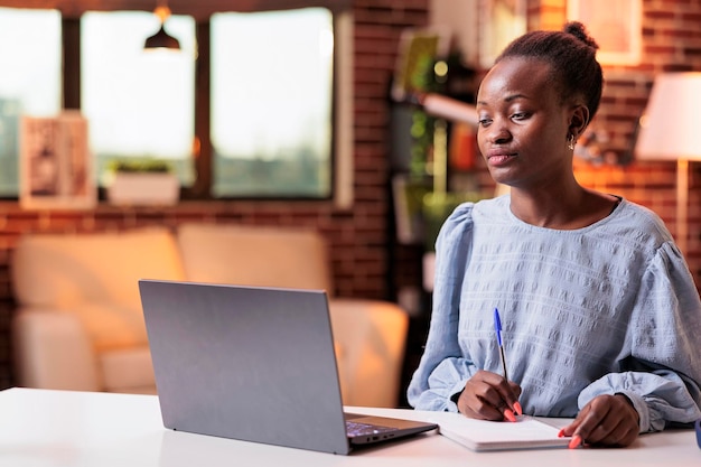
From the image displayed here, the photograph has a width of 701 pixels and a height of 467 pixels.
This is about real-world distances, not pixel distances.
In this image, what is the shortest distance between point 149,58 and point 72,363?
180 cm

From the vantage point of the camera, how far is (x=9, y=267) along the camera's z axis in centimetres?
523

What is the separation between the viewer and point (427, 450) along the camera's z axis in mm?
1512

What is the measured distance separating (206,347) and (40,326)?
303 centimetres

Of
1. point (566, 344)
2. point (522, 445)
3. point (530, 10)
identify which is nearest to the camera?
point (522, 445)

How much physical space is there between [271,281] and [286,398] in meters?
3.76

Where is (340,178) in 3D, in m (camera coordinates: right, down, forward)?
(-0.05, -0.28, 5.87)

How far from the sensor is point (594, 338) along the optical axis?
5.79 feet

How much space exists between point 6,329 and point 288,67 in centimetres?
189

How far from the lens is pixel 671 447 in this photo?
1560 mm

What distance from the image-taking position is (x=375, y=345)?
4770 mm

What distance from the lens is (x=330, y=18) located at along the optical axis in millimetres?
5820

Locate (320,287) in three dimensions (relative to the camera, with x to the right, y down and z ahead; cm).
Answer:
(-14, 26, 543)

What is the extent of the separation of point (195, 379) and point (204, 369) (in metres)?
0.03

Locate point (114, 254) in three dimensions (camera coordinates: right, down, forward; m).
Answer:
(-1.05, 0.09, 5.04)

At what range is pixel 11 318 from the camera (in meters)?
5.07

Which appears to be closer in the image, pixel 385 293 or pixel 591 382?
pixel 591 382

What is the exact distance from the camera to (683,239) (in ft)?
15.2

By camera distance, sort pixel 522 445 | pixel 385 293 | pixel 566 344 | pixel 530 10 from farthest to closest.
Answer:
pixel 385 293 → pixel 530 10 → pixel 566 344 → pixel 522 445

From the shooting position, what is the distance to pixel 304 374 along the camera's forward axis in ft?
4.76

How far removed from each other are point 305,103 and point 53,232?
1.43 metres

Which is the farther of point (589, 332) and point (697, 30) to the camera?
point (697, 30)

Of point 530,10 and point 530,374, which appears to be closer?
point 530,374
